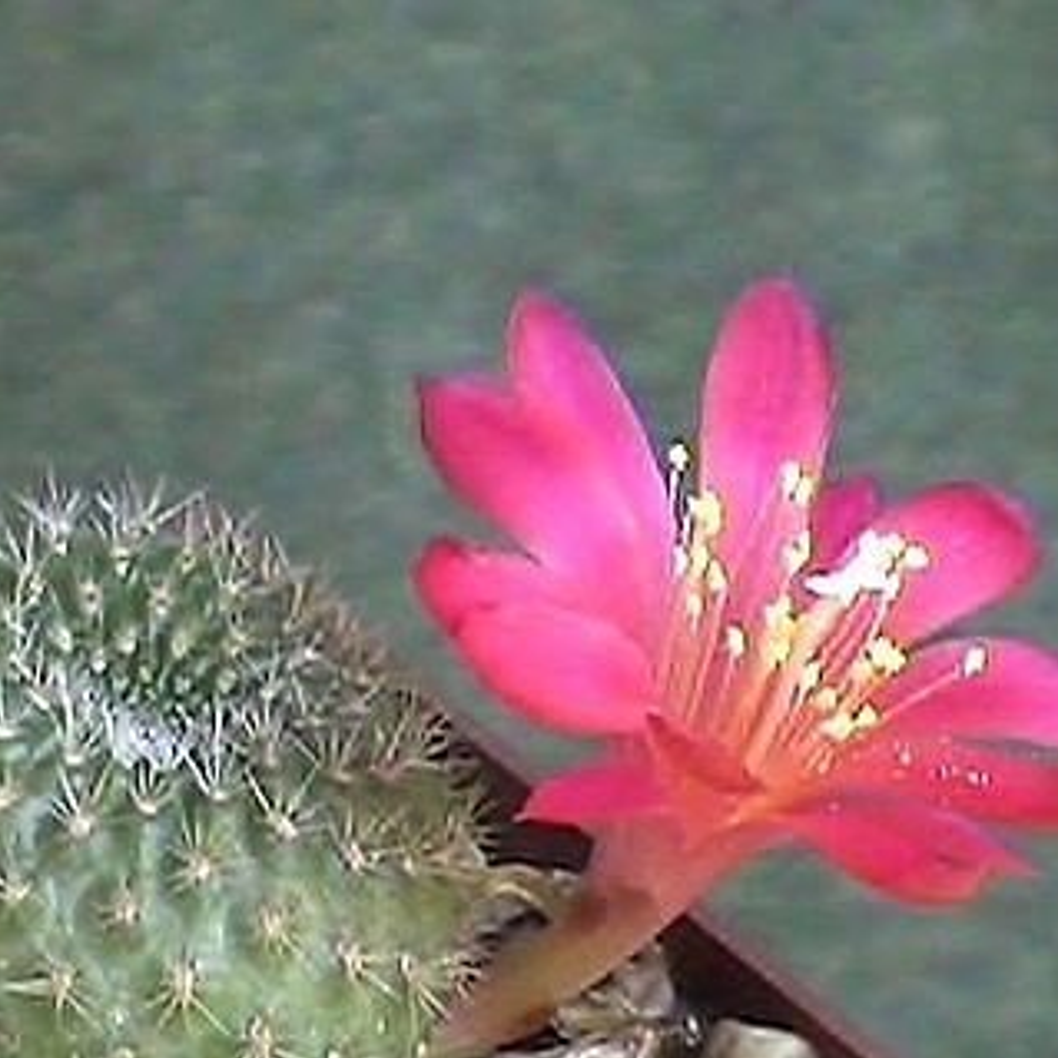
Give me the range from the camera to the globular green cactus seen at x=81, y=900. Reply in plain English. That's 286 millimeters.
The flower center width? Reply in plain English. Maybe 15 millimeters.
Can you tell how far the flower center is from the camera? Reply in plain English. 291 millimeters or so.
